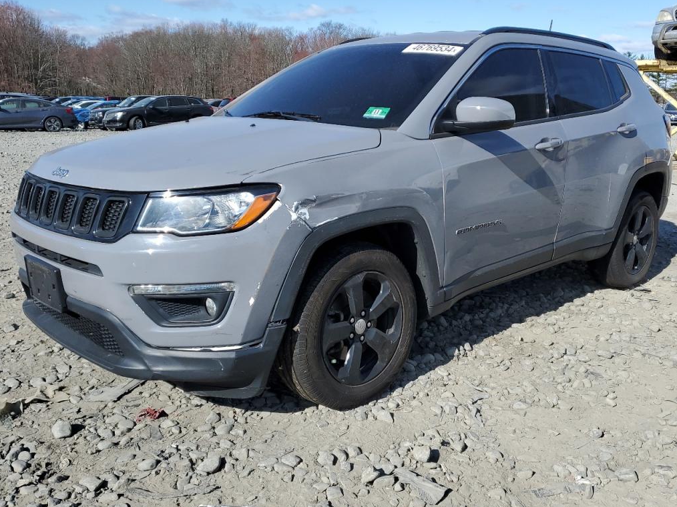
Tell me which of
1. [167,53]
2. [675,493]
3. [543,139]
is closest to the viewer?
[675,493]

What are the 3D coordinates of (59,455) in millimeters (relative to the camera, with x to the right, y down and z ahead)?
(-1203, 873, 2885)

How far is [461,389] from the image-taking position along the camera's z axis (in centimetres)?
353

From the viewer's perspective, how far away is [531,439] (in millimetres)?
3043

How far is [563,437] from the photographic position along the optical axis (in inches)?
120

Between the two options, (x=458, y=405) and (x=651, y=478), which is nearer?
(x=651, y=478)

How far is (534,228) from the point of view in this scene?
3940mm

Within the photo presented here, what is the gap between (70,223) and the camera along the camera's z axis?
2.90 metres

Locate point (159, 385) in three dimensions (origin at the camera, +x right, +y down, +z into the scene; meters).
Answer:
(-0.95, 0.70, 3.53)

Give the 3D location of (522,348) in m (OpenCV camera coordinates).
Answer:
(1.15, 0.59, 4.07)

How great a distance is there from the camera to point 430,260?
3330mm

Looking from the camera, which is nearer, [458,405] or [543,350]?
[458,405]

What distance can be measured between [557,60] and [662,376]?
2.11 metres

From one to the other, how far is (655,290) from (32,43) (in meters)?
71.2

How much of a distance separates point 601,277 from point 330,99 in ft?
8.77

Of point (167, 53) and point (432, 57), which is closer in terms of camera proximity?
point (432, 57)

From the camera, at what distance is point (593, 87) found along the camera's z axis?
181 inches

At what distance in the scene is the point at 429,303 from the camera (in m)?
3.43

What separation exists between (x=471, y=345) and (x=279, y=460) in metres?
1.66

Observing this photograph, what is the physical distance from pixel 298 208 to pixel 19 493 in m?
1.57

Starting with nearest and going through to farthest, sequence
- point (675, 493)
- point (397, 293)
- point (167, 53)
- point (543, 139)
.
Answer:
point (675, 493) < point (397, 293) < point (543, 139) < point (167, 53)

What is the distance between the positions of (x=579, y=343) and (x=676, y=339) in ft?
2.13

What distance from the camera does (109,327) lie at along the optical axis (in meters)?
2.80
